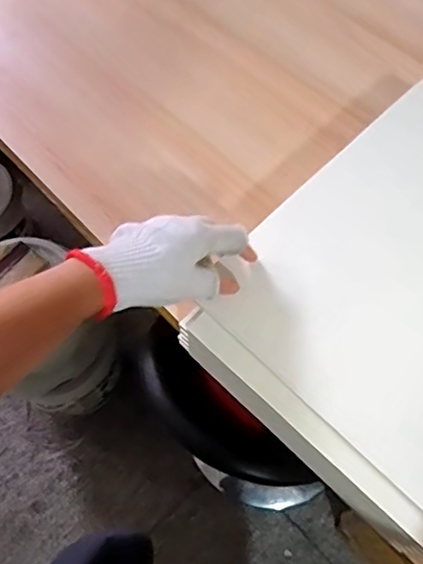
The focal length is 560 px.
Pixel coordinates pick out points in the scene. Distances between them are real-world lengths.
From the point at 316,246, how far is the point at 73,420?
0.996 m

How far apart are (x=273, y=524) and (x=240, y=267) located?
36.64 inches

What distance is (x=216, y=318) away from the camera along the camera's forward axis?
513 mm

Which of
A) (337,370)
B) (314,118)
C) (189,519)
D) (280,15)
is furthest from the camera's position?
(189,519)

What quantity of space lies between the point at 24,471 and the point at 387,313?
110.3cm

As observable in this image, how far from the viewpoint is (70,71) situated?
78.4 cm

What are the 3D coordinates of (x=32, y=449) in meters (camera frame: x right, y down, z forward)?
(-0.427, 0.400, 1.348)

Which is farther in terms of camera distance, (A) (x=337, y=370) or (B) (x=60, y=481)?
(B) (x=60, y=481)

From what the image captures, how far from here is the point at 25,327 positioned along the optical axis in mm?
386

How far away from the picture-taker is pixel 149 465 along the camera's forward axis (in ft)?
4.332

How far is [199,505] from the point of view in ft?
4.197

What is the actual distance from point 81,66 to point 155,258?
19.07 inches

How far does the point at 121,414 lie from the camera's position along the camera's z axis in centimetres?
135.0

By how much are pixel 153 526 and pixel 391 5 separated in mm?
1135

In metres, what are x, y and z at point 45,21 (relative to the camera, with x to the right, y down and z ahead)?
(-0.244, -0.383, 0.816)

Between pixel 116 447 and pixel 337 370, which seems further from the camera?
pixel 116 447

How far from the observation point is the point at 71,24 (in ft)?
2.665

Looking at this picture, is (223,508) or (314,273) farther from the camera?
(223,508)

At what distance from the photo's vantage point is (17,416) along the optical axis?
137.9cm

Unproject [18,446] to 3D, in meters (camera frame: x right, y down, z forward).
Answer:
(-0.464, 0.394, 1.356)

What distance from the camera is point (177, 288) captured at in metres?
0.438

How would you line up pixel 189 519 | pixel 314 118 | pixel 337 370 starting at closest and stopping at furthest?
pixel 337 370 → pixel 314 118 → pixel 189 519

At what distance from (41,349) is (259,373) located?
20.2 cm
